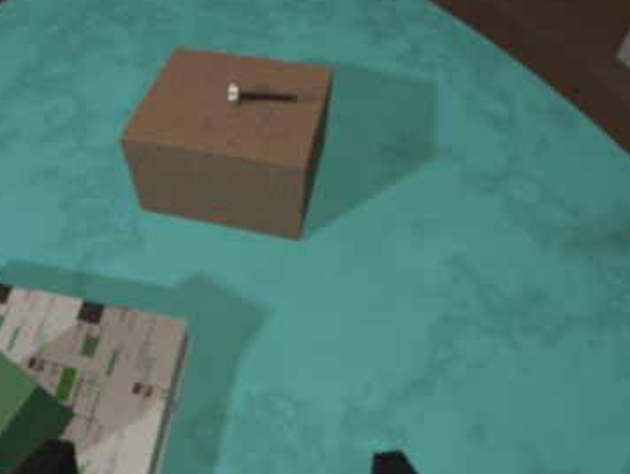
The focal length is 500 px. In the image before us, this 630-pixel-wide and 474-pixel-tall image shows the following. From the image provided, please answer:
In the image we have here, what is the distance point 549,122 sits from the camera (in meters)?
0.455

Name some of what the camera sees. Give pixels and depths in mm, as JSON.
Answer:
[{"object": "box", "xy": [227, 145], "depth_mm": 293}, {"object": "book", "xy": [74, 365], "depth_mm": 258}, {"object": "bolt", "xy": [257, 97], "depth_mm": 306}]

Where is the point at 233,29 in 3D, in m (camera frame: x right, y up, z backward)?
(-0.083, 0.220, -0.497)

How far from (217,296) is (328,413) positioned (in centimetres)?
10.3

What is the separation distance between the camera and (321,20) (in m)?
0.517

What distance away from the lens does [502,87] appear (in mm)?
478

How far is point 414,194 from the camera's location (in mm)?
383

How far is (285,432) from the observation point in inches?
10.81

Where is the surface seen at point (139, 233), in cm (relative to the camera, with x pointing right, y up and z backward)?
(-12.4, 0.4, -34.4)

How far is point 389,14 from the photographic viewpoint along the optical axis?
53.6 centimetres

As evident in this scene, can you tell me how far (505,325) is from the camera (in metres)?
0.326

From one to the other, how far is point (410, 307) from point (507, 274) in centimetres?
8.3

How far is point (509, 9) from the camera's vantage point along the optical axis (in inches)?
74.90
